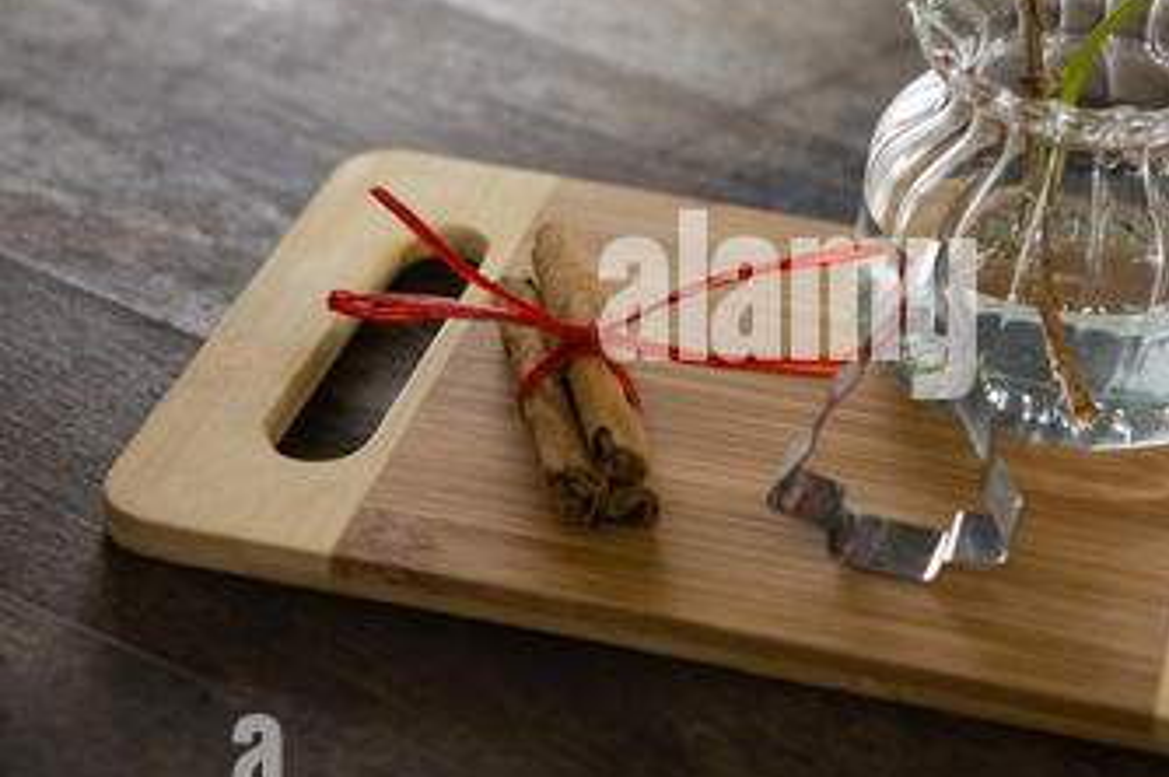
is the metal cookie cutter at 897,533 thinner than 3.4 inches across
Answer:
yes
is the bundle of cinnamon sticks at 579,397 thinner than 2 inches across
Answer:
yes
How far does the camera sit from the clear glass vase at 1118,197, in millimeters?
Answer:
Maybe 653 millimeters.
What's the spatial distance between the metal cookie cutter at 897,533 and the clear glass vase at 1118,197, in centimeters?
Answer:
About 8.8 centimeters apart.
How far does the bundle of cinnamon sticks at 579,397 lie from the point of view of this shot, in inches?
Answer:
The depth is 25.5 inches.
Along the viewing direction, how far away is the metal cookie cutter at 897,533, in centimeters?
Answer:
I'd say 62.5 centimeters.
